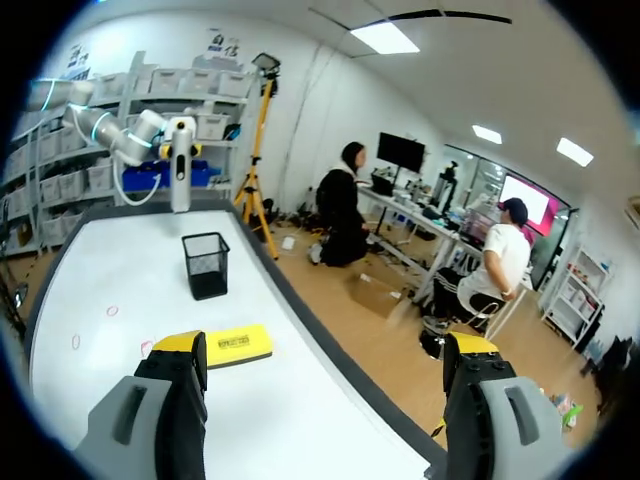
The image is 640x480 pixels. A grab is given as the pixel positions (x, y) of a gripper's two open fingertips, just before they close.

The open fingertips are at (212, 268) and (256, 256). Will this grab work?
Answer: No

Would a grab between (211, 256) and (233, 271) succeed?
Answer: Yes

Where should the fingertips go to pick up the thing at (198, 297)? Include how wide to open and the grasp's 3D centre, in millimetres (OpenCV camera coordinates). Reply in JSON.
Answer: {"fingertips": [[183, 273], [228, 267]], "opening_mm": 90, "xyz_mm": [-216, 47, 337]}

